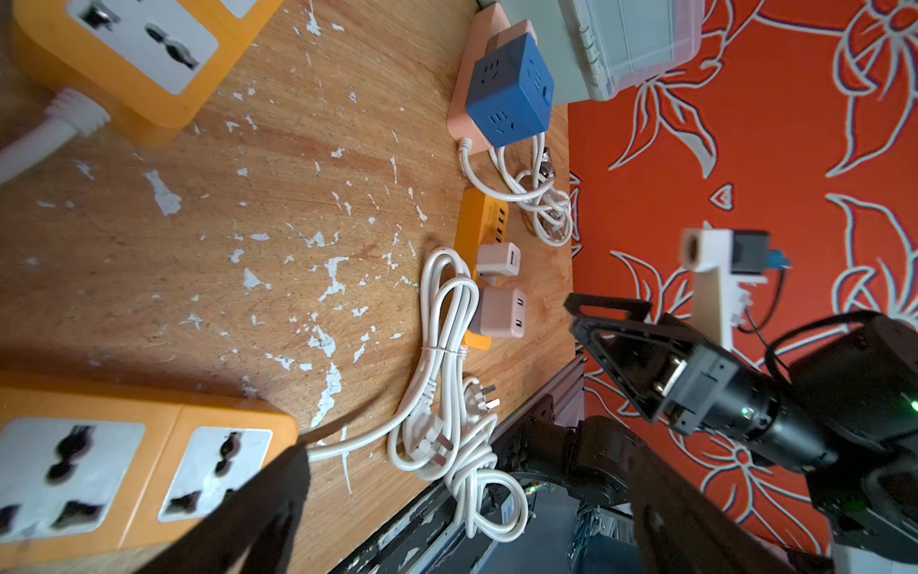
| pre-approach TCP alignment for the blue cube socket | 2 inches right, 4 inches up |
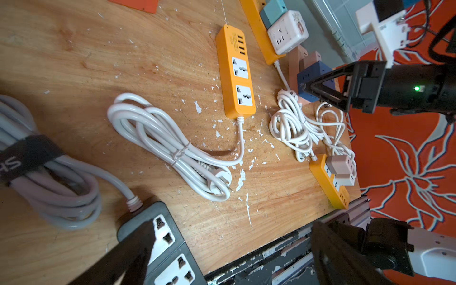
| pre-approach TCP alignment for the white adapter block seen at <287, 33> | 4 inches right, 5 inches up |
